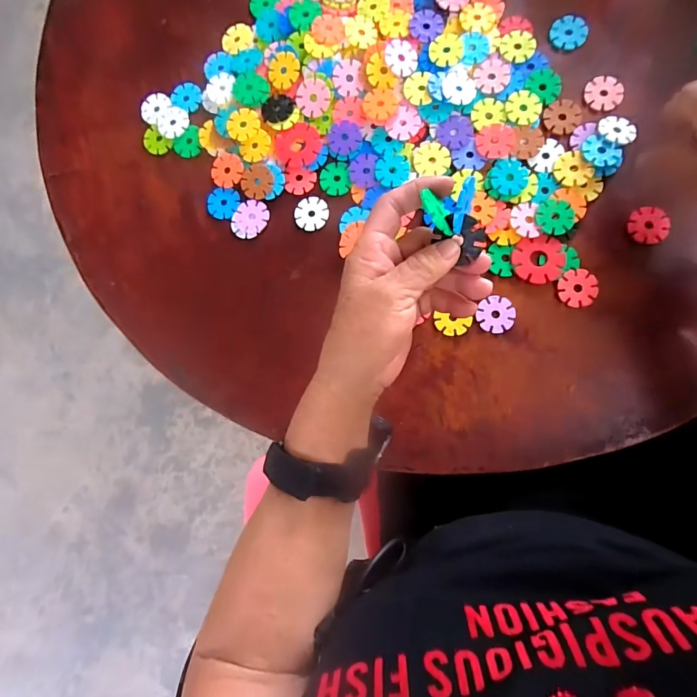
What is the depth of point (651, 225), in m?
0.333
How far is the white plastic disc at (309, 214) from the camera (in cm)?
36.6
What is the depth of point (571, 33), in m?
0.359
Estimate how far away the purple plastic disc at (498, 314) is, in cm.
33.7
